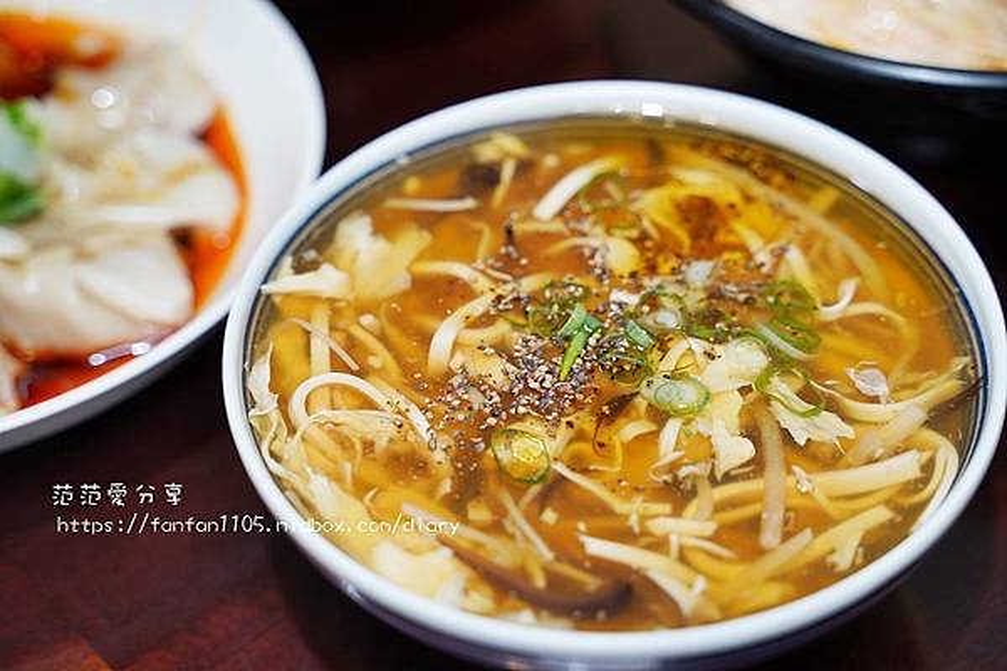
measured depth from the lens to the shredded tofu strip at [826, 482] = 35.7 centimetres
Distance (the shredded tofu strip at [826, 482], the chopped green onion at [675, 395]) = 3.5 centimetres
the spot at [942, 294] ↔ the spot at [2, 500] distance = 21.3 centimetres
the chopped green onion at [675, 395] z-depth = 36.8 centimetres
